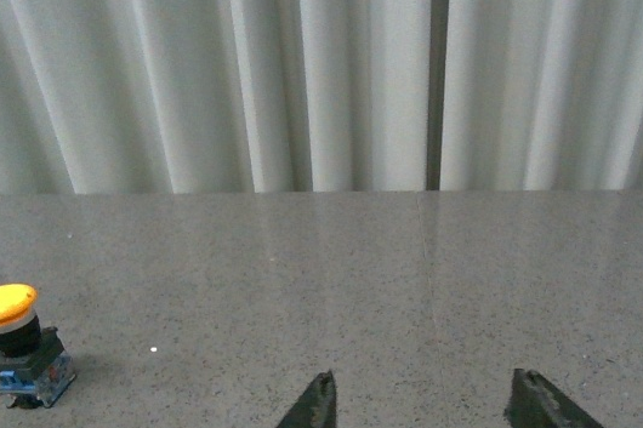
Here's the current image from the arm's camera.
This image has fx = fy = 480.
<question>Sideways, where's the yellow button @ (7, 302) compared to the fingertips?</question>
<answer>The horizontal offset in the image from the tool tip to the yellow button @ (7, 302) is 8.9 inches to the left.</answer>
<question>What forward advance puts the fingertips level with the yellow button @ (7, 302)?</question>
<answer>Along the gripper's pointing direction, the yellow button @ (7, 302) lies ahead of the fingertips by 6.5 inches.</answer>
